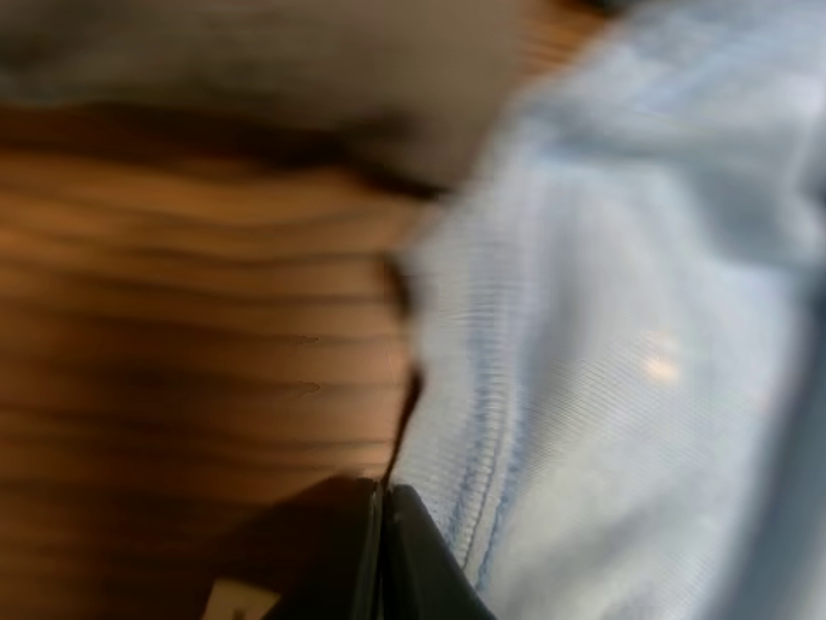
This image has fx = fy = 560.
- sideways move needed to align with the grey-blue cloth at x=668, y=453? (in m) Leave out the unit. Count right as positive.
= 0.056
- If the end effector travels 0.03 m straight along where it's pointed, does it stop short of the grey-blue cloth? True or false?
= false
